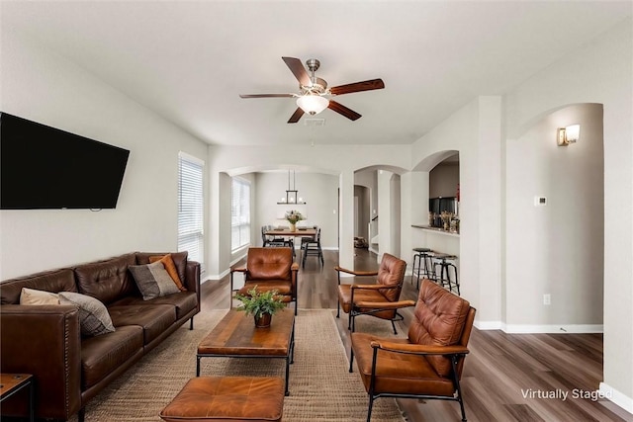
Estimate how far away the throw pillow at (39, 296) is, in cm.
215.6
